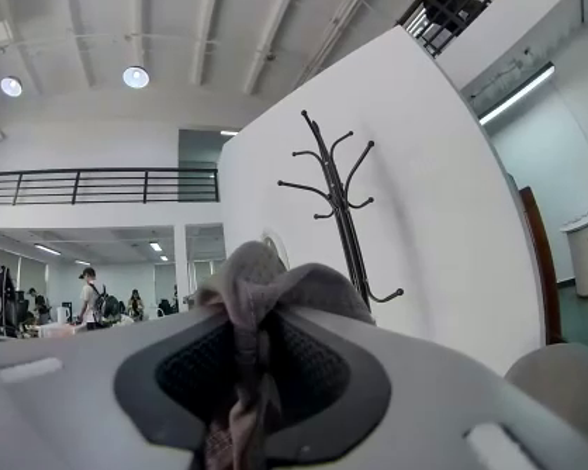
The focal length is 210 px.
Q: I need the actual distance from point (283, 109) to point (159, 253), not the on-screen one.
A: ~5.57 m
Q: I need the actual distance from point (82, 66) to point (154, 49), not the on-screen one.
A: ~1.92 m
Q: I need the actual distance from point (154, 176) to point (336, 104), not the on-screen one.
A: ~4.36 m
